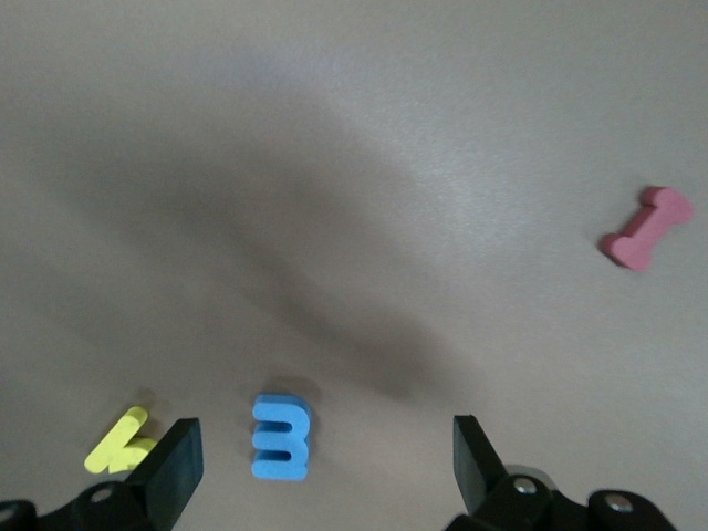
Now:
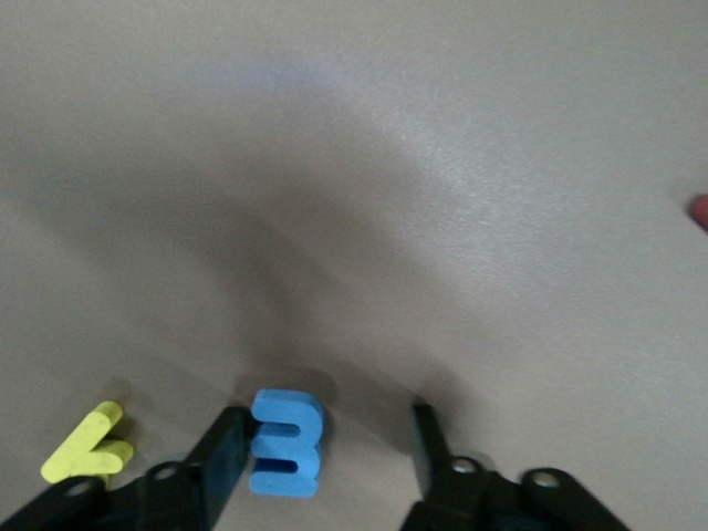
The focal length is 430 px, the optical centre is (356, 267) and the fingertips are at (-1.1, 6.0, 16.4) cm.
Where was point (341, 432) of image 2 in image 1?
[328, 426]
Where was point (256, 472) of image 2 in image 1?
[257, 461]
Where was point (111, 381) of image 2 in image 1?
[138, 389]
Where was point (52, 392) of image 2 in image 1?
[88, 400]
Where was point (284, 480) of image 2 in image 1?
[281, 467]
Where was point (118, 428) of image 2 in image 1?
[145, 427]
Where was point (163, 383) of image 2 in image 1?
[180, 390]
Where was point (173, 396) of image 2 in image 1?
[188, 401]
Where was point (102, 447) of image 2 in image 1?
[132, 443]
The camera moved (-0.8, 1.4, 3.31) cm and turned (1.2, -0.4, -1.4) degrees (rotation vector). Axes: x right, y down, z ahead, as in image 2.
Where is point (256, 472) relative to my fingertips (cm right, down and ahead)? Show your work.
Match in image 1: (257, 461)
Lens distortion: small
With the camera's turn undone = (257, 461) rotated by (-1.2, 0.4, 1.4) degrees = (254, 469)
Disparity in y = 469 - 472 = -3 px, too small to triangulate
Depth ~ 14.5 cm
Right of the camera = (x - centre x) * depth / focal length = (256 - 356) * 14.5 / 430 = -3.4 cm
Down from the camera = (y - centre y) * depth / focal length = (472 - 267) * 14.5 / 430 = 6.9 cm
From the fingertips = (right, down, depth) - fingertips = (-3.4, 6.9, 14.5) - (-1.1, 6.0, 16.4) = (-2.3, 0.9, -1.9) cm
Between the fingers? maybe
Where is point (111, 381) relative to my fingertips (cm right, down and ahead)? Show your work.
Match in image 1: (138, 389)
Lens distortion: small
With the camera's turn undone = (138, 389) rotated by (-1.2, 0.4, 1.4) degrees = (137, 393)
Disparity in x = 137 - 111 = 26 px
Pixels from centre = 137 - 356 = -219 px
Depth = (focal length * move right - pixels from centre * move ahead) / disparity = (430 * (-0.8) - (-219) * 3.31) / 26 = (-344 - (-724.89)) / 26 = 380.89 / 26 = 14.6 cm
Right of the camera = (x - centre x) * depth / focal length = (111 - 356) * 14.6 / 430 = -8.3 cm
Down from the camera = (y - centre y) * depth / focal length = (381 - 267) * 14.6 / 430 = 3.9 cm
From the fingertips = (right, down, depth) - fingertips = (-8.3, 3.9, 14.6) - (-1.1, 6.0, 16.4) = (-7.2, -2.1, -1.8) cm
Between the fingers? no
